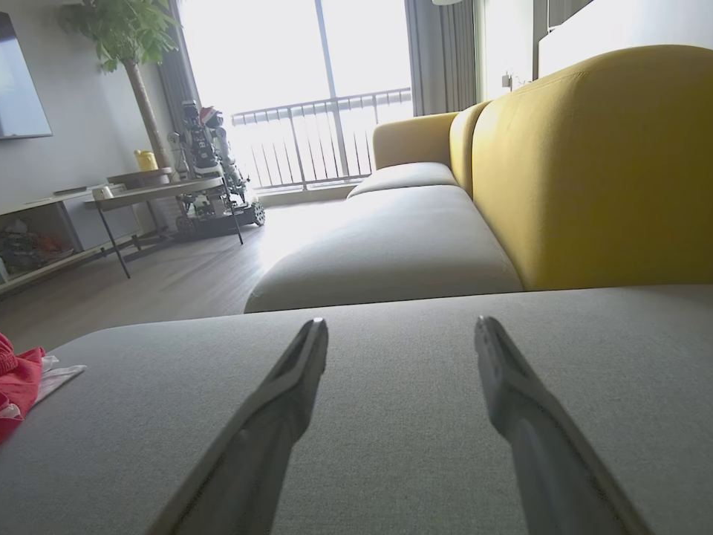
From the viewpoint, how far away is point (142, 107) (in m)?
2.958

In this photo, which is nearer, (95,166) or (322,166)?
(95,166)

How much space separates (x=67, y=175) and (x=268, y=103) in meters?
1.712

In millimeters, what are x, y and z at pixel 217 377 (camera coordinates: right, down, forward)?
(-143, 115, 398)

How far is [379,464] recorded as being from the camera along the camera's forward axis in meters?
0.254

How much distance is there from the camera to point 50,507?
28.2cm

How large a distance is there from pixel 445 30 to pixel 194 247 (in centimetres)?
257.4

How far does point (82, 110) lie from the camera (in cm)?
270.1

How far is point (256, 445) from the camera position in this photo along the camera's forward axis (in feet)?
0.232

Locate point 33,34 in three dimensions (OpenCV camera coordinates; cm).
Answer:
(-202.5, -146.3, 238.3)

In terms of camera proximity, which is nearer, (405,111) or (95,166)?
(95,166)

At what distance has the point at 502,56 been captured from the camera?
6.489 ft

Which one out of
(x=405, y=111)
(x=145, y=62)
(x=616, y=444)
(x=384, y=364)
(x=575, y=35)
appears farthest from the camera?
(x=405, y=111)

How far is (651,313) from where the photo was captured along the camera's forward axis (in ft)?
1.244

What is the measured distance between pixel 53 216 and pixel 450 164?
7.964ft

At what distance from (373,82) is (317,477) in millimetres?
3546

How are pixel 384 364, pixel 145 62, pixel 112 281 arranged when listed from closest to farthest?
pixel 384 364, pixel 112 281, pixel 145 62

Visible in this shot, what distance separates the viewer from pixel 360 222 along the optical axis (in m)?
1.057

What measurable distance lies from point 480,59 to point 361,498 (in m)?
3.120

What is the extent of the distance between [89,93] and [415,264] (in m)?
3.140

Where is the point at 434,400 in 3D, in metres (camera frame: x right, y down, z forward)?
(0.066, 0.111, 0.302)

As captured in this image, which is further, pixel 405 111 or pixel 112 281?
pixel 405 111

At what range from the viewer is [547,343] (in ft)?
1.163
